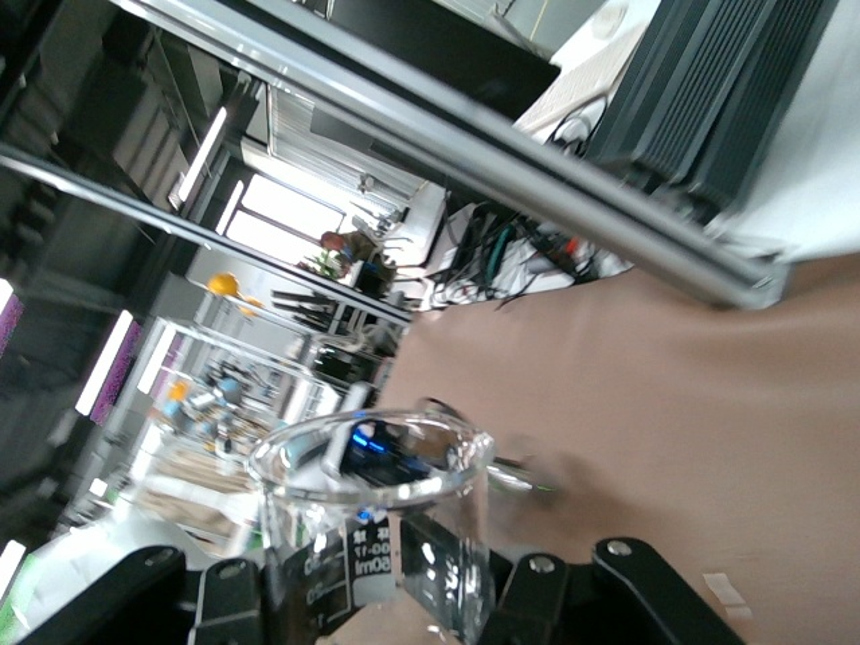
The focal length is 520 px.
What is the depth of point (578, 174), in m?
0.367
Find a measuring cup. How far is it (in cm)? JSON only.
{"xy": [374, 513], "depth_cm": 9.5}
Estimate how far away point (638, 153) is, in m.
0.471
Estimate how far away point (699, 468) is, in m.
0.408
